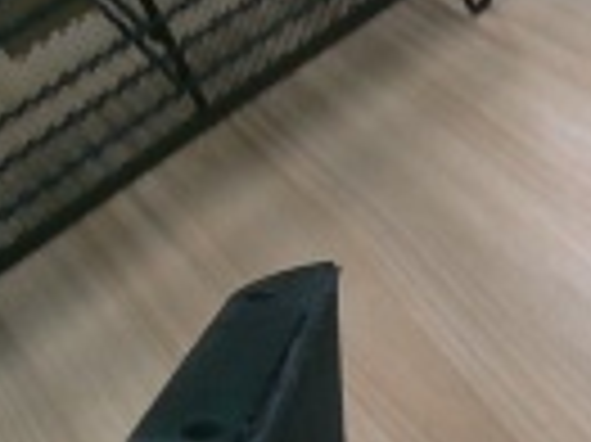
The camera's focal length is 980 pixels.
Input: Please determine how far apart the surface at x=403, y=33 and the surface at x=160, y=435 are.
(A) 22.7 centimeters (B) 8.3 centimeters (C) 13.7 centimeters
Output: A
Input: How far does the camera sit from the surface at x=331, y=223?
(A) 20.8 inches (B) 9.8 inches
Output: B
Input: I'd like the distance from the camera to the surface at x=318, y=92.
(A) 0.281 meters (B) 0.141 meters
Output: A
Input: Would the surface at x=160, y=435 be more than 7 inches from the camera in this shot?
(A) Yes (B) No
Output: B
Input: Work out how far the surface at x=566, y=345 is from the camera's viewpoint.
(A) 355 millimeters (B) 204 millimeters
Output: B
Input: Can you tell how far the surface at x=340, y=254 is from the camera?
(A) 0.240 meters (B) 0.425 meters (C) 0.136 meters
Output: A
